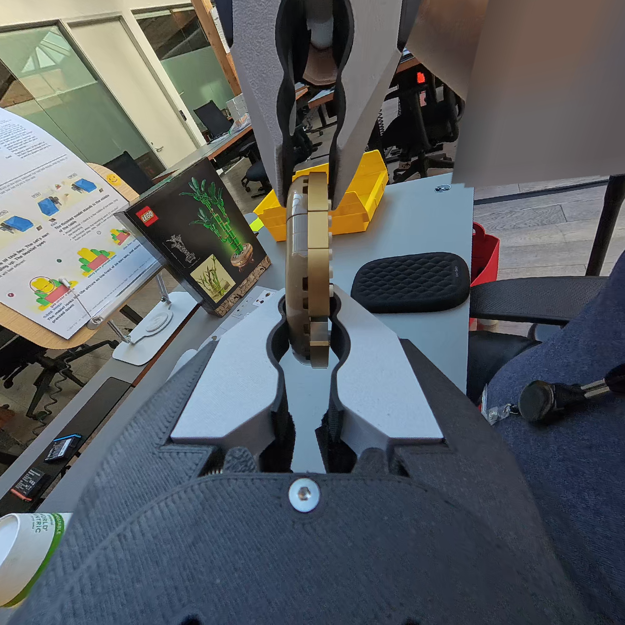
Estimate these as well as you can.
1. What's the z-distance of the spot at pixel <68, 464> from the camera? Measure in centimetres.
47.3 centimeters
2. Which one is more distant from the lens: the spot at pixel <118, 78> or the spot at pixel <181, 215>?
the spot at pixel <118, 78>
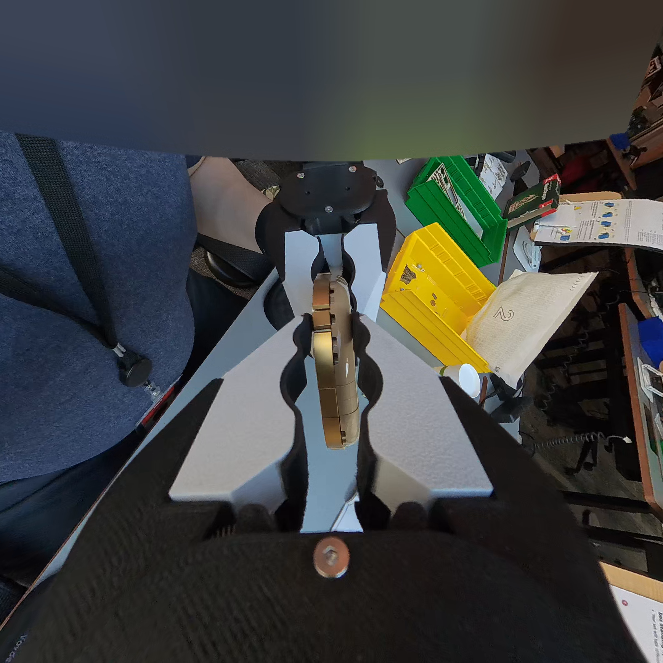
3. What's the z-distance of the spot at pixel <339, 235> from the camera? Measure in centimetres.
24.2 centimeters
4. Which one is more distant from the lens: the spot at pixel <211, 270> or the spot at pixel <609, 294>?
the spot at pixel <609, 294>
